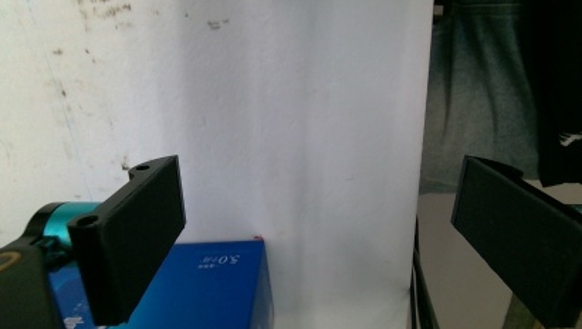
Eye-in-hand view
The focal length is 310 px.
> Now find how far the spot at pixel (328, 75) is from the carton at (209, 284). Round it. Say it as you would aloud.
nineteen centimetres
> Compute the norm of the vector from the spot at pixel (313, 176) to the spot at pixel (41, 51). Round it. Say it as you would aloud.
twenty-four centimetres
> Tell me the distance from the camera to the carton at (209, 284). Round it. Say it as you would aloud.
twenty-four centimetres
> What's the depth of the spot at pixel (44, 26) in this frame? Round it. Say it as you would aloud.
twenty-three centimetres
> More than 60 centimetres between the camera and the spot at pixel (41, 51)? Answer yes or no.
no
